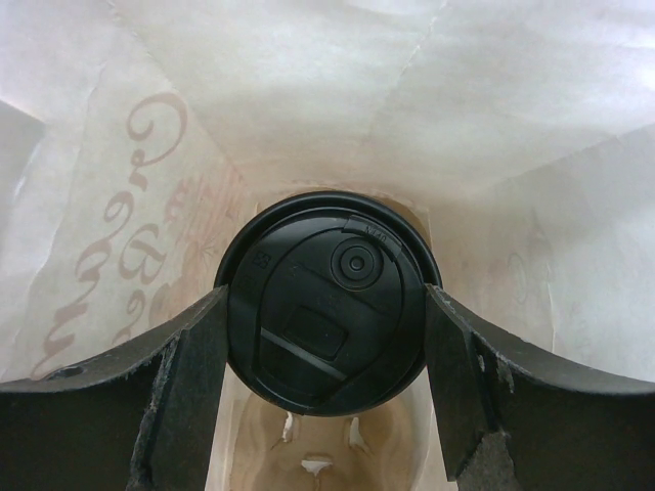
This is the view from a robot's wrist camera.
From the lens, point (462, 356) is about 10.4 cm away.
From the lens, point (367, 257) is about 14.1 cm away.
From the lens, point (375, 274) is about 14.2 cm away.
From the lens, point (518, 434) is about 7.3 cm away.
From the lens, point (108, 407) is about 6.6 cm away.
